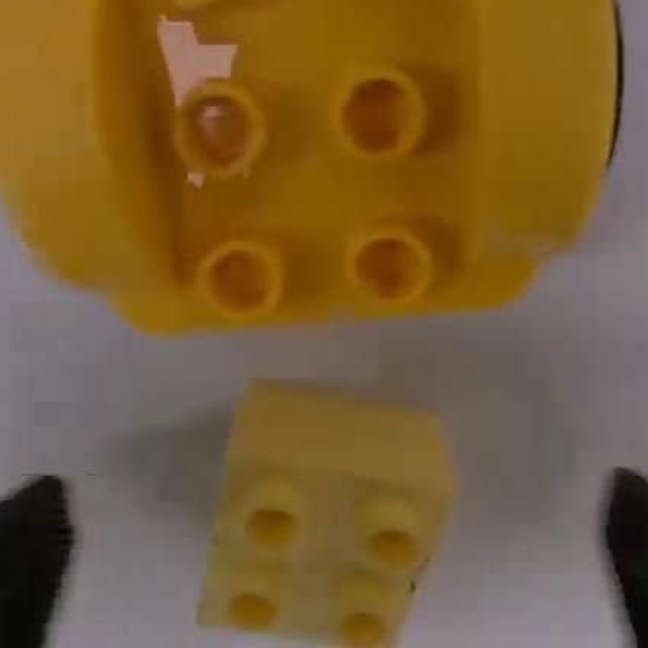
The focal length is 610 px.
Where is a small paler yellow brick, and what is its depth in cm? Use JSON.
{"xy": [327, 510], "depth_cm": 8.2}
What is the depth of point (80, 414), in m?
0.10
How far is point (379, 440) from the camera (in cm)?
8.8
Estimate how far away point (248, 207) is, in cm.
6.3
